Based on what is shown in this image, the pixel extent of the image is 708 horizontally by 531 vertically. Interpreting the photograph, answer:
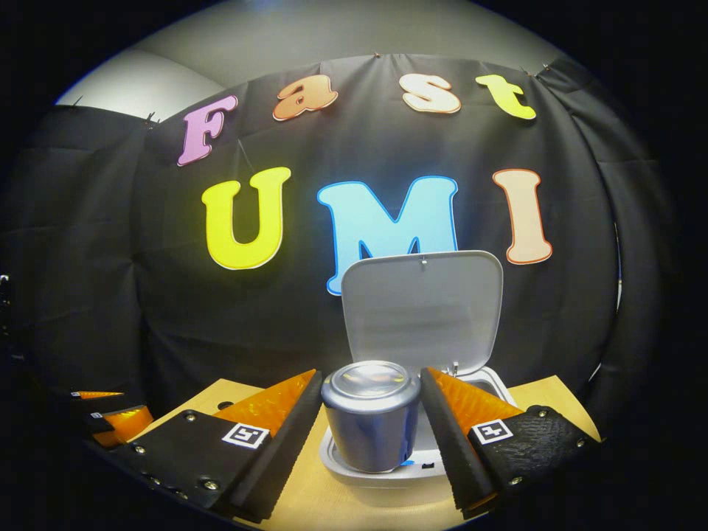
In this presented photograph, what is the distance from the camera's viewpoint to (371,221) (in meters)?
0.539

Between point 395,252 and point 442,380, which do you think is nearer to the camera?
point 442,380

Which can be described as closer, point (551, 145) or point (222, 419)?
point (222, 419)

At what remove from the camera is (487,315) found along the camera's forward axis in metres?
0.258

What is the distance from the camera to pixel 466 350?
26.9 centimetres

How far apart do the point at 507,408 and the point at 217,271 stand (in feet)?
2.298

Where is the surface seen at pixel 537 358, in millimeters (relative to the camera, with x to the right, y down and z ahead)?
(572, 335, 519)

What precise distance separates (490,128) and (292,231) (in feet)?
2.154

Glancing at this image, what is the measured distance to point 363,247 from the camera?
547 mm

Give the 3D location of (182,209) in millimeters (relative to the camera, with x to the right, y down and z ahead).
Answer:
(-555, -204, 587)

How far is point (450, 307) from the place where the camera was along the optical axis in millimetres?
262

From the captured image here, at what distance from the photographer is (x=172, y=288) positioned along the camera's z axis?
616 mm

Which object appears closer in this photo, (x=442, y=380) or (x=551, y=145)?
(x=442, y=380)

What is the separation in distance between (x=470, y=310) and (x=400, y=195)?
375mm

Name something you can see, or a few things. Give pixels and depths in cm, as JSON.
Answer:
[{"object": "pop can", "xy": [372, 413], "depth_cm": 10.1}]

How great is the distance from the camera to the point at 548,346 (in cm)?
51.1

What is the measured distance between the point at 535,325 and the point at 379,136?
0.746 m

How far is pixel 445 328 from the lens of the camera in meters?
0.269
